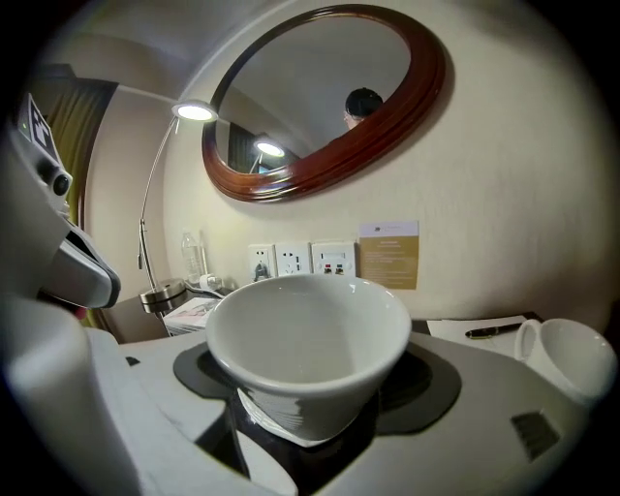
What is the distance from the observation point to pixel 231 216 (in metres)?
0.41

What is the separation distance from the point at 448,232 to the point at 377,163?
0.542 ft

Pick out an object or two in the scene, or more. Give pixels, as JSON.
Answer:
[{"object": "white ceramic cup", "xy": [308, 339]}]

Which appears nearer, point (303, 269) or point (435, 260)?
point (435, 260)

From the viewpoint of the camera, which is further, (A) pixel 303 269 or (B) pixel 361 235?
(A) pixel 303 269

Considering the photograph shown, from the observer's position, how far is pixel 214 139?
1.305 ft

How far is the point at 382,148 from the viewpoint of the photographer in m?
0.19

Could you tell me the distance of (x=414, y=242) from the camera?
0.700 ft

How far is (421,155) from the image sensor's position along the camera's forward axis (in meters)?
0.18

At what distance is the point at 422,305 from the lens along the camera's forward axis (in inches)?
8.47

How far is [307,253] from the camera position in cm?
29.9

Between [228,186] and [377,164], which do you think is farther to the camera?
[228,186]

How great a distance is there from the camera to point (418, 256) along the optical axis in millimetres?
212

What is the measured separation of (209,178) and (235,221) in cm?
20.1

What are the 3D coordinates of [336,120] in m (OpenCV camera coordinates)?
(0.045, -0.245, 0.221)

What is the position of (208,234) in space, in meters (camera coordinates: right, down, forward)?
(-0.393, -0.056, 0.483)

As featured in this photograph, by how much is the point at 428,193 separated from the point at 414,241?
83mm

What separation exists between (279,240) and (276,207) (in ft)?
0.25
